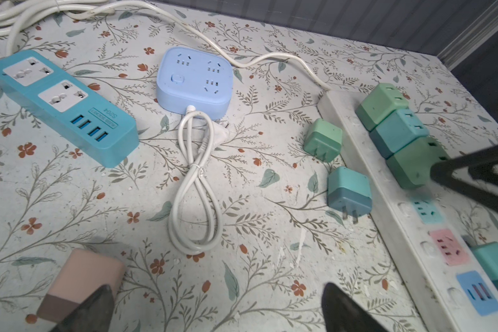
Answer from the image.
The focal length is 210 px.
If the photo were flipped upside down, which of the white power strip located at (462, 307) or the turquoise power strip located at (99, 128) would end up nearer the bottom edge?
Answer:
The turquoise power strip.
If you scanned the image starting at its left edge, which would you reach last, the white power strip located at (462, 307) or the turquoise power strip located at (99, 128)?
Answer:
The white power strip.
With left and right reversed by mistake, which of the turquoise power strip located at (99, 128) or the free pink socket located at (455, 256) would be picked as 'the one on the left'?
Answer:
The free pink socket.
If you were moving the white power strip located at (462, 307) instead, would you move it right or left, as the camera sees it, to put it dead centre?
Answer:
Left.
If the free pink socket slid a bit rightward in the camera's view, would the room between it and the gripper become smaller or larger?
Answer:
Larger.
